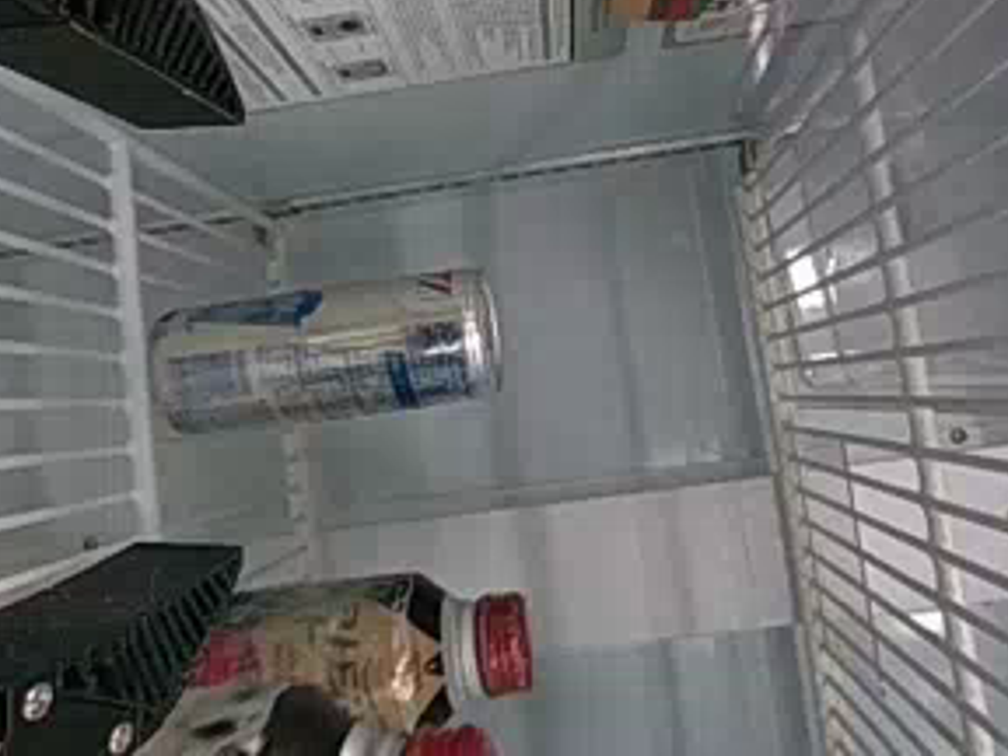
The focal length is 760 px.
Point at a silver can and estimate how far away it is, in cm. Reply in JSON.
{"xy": [341, 351], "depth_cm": 28.4}
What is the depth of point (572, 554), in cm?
43.1
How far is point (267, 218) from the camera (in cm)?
44.3
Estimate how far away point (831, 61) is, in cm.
30.1
